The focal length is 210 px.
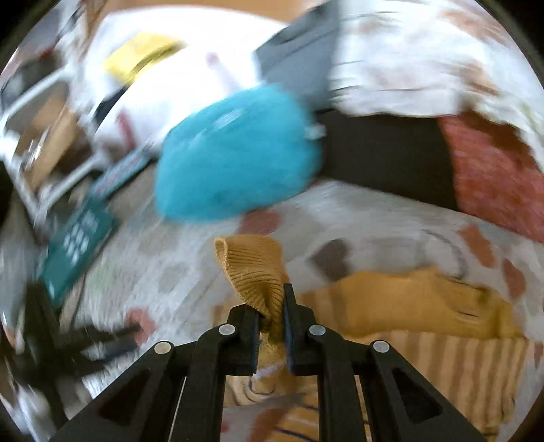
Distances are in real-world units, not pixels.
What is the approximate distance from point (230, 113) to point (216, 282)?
31.3 centimetres

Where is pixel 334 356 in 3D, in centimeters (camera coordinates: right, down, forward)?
(2.3, 4.4, 6.3)

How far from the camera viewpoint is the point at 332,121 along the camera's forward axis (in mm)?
406

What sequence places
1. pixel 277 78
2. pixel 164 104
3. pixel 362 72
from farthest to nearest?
1. pixel 164 104
2. pixel 277 78
3. pixel 362 72

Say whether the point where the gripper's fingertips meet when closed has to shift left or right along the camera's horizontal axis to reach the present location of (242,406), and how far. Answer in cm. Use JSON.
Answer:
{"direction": "left", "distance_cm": 3.3}

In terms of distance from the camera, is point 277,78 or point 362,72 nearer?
point 362,72

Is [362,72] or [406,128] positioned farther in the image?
[406,128]

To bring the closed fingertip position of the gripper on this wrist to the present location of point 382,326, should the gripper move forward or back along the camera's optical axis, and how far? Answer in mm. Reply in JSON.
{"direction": "forward", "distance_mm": 83}

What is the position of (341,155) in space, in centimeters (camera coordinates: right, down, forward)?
(16.7, -17.7, 43.6)

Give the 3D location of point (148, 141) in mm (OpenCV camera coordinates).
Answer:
(-359, -274, 509)

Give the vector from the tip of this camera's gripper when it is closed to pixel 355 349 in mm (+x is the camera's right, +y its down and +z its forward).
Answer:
(34, 10, -60)

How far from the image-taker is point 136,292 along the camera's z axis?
33.5 cm

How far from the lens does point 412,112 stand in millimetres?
222

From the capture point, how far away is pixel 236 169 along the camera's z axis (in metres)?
0.37

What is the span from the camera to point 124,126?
464mm

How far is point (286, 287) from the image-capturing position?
0.370 feet

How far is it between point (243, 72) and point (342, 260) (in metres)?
0.59

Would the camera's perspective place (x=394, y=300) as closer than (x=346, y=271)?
Yes

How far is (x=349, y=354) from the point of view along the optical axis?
67mm

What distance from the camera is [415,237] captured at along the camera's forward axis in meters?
0.30

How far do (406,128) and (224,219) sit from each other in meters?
0.43

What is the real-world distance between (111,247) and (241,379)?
43.3 cm

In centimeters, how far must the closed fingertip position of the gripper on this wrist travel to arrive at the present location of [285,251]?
22.3

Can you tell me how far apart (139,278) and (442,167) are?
66.3 cm

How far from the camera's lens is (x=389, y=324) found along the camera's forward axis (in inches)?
8.27

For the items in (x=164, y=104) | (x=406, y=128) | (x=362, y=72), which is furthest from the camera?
(x=164, y=104)

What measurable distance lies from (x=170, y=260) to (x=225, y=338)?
1.157 ft
